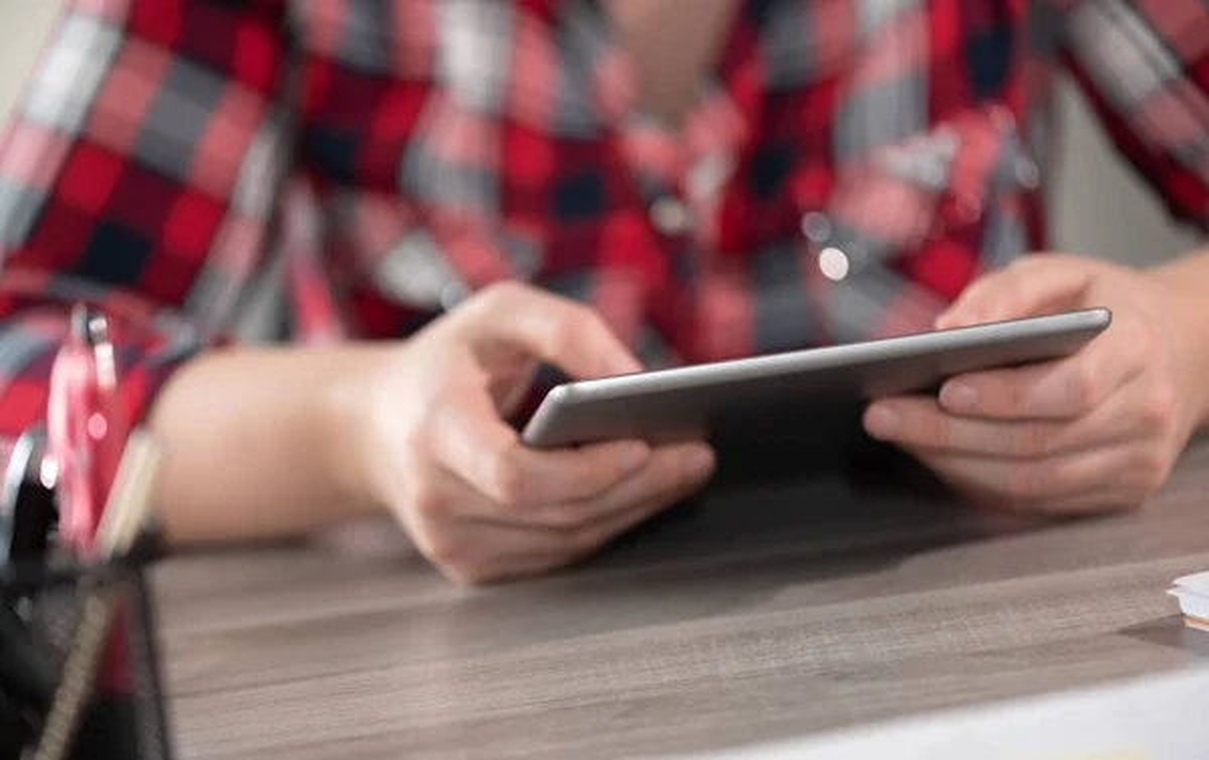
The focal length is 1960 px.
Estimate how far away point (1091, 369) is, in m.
0.84
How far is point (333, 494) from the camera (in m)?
0.97
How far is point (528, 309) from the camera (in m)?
0.84
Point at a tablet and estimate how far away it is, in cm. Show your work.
Pixel: (796, 382)
Endpoints: (522, 434), (1107, 325)
Span in pixels = √((1107 − 522)² + (434 − 325)²) = 595 px
Real span ≈ 23.0 cm
Depth = focal length × real span / span in pixels = 1960 × 23.0 / 595 = 75.8 cm
